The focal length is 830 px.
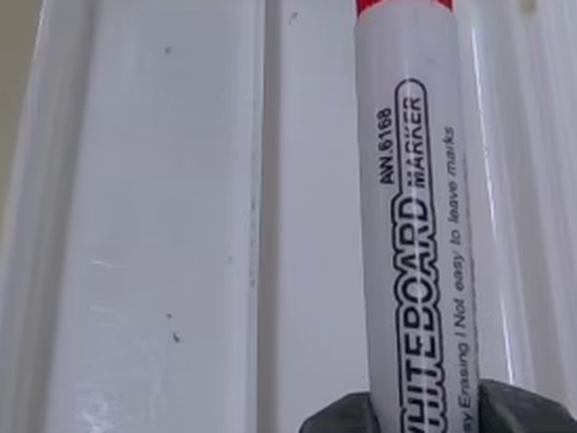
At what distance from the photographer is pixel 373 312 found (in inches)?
3.64

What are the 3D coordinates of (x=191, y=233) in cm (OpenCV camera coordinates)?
(-1.7, 0.3, 14.6)

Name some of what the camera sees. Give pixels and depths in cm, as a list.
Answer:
- red marker (412, 220): 9.4 cm

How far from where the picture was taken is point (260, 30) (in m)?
0.171

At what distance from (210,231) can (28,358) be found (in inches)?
1.47

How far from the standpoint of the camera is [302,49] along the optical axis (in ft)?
0.550

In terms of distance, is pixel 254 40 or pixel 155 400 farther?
pixel 254 40

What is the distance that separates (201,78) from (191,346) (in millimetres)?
56

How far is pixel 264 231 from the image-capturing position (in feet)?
0.480

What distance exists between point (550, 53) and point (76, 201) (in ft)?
0.308

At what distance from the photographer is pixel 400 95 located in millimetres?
99

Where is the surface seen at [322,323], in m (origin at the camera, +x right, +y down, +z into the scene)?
(0.006, 0.018, 0.136)

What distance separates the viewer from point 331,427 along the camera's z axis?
82 millimetres

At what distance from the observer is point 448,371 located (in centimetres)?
8.7

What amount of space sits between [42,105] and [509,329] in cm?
9.7

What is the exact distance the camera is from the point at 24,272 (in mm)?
144
